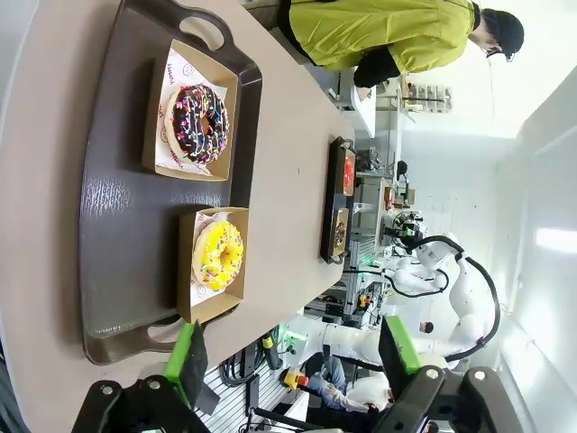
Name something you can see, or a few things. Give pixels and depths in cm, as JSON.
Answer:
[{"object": "yellow donut", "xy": [219, 255], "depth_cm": 42.2}, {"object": "purple-dark donut", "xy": [199, 124], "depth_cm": 34.0}]

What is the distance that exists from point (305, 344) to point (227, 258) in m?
0.803

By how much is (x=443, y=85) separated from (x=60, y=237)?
494.5 cm

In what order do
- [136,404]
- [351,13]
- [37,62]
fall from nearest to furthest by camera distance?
[136,404] < [37,62] < [351,13]

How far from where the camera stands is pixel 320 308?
277.0 centimetres

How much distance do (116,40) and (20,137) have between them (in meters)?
0.141

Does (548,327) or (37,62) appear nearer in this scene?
(37,62)

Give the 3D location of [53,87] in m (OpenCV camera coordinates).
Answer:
(-0.201, -0.115, 0.211)

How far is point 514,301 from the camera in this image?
3382mm

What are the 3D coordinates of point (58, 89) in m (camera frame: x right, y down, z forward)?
(-0.199, -0.113, 0.216)

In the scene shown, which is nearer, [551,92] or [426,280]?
[426,280]

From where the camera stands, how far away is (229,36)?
387 millimetres

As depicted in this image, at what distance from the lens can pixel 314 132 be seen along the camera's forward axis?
81.0 centimetres

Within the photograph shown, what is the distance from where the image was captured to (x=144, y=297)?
34.4cm

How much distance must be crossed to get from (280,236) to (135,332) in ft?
1.307

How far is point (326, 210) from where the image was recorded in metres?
0.949

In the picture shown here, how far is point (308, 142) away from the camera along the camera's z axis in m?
0.782

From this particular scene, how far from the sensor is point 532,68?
3064mm
